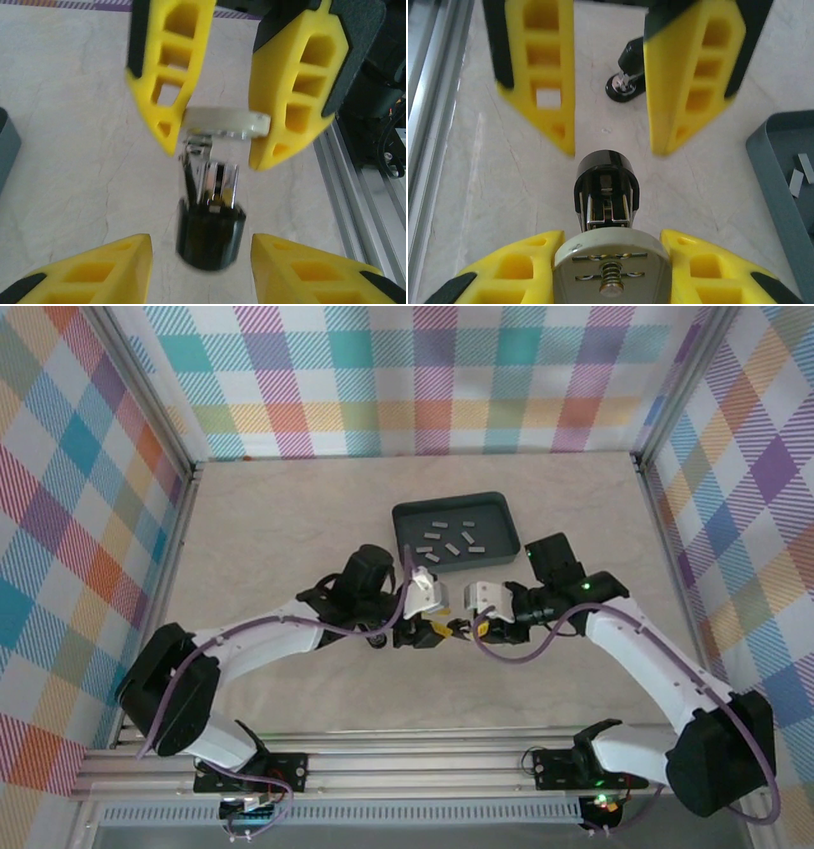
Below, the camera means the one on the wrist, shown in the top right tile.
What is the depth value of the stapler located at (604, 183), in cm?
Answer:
approx. 10.1 cm
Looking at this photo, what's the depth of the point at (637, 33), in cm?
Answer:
approx. 34.0 cm
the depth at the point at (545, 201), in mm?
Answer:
approx. 247 mm
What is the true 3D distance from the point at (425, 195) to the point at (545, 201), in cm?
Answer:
approx. 11.1 cm
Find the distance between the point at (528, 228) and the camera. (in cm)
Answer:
approx. 23.6 cm
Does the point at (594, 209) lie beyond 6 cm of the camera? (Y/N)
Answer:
Y
